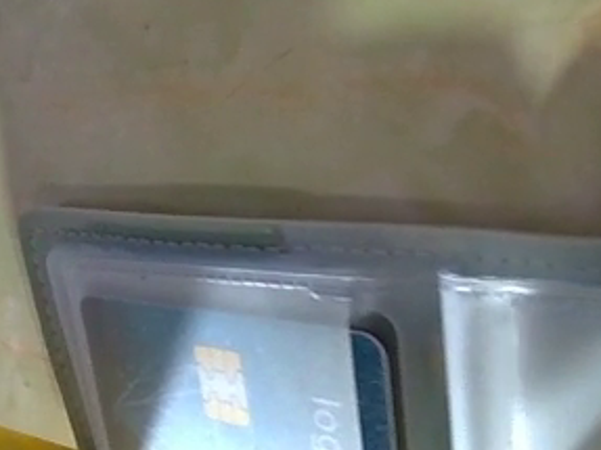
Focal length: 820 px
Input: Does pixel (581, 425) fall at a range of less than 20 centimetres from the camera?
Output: Yes
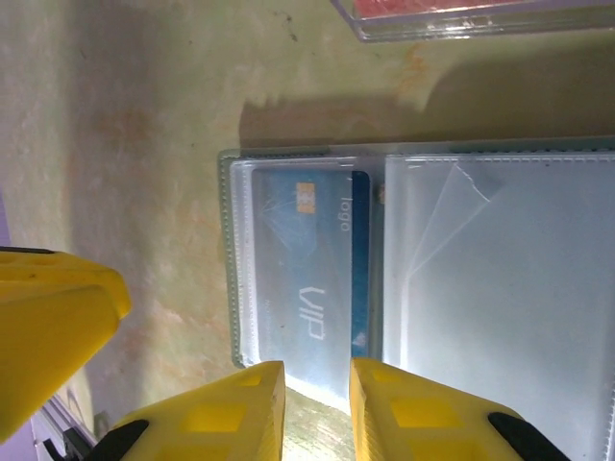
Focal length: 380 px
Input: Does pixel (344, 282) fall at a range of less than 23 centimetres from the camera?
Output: Yes
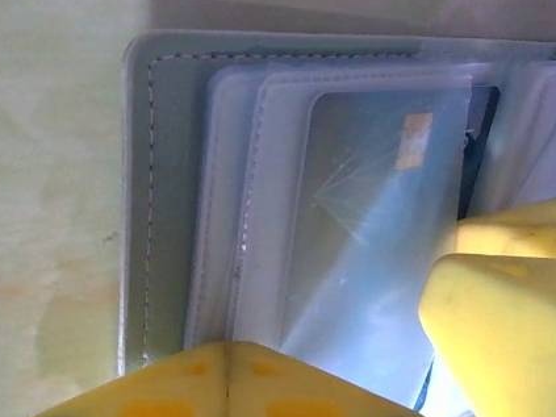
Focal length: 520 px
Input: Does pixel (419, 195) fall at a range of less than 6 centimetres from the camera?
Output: No
